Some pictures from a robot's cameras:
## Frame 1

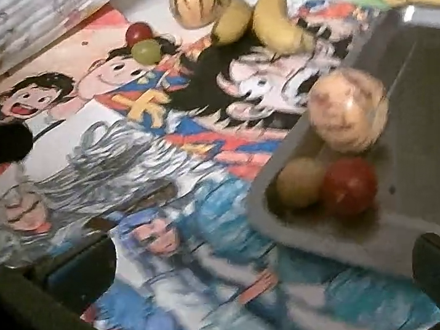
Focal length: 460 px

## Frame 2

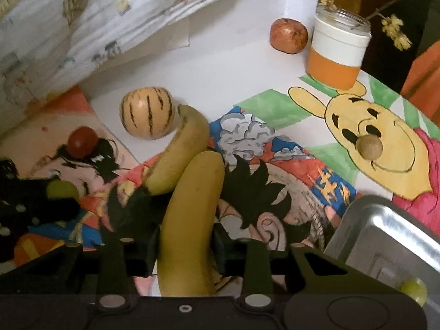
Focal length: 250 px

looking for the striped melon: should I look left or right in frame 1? Right
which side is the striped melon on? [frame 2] Left
